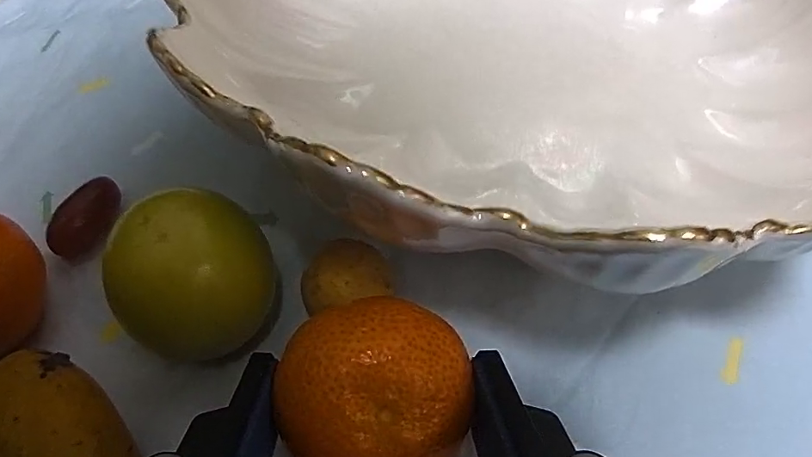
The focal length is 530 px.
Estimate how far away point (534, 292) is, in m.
0.149
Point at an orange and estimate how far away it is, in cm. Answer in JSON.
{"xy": [372, 396], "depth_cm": 9.8}
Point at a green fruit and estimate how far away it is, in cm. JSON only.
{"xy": [190, 275], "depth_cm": 11.9}
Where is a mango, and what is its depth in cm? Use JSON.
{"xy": [44, 426], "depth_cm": 10.0}
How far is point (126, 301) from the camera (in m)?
0.121
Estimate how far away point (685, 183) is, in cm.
15.5
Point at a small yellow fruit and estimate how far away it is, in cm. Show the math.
Pixel: (347, 275)
Edges: (300, 283), (388, 261)
Size in the image = √((388 - 300)² + (283 - 261)²) = 91 px
Real size ≈ 2.4 cm
Depth = focal length · real size / size in the image = 530 · 2.4 / 91 = 14.0 cm
